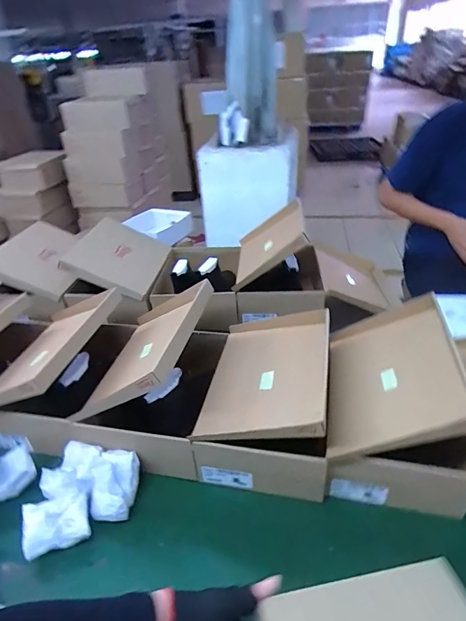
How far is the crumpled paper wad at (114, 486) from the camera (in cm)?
75.8
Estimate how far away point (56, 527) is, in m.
0.68
